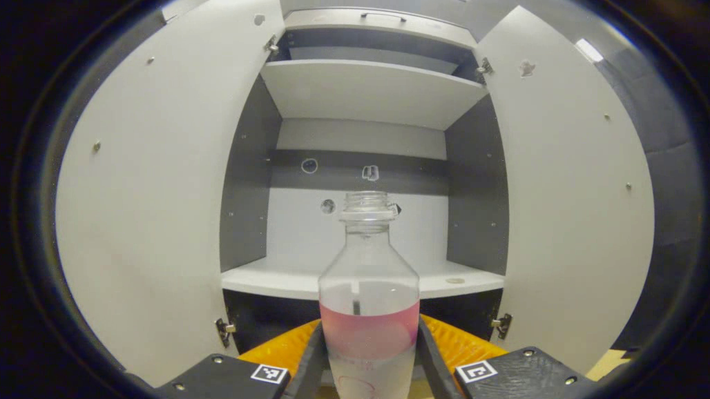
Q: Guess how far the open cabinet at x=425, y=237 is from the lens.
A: Around 60.6 cm.
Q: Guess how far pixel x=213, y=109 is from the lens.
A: Around 24.3 cm.
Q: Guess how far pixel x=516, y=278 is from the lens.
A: Around 27.8 cm.
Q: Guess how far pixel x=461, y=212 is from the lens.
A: Around 53.0 cm.
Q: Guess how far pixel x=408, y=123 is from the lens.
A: Around 62.4 cm.
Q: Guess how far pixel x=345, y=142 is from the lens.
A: Around 62.3 cm.
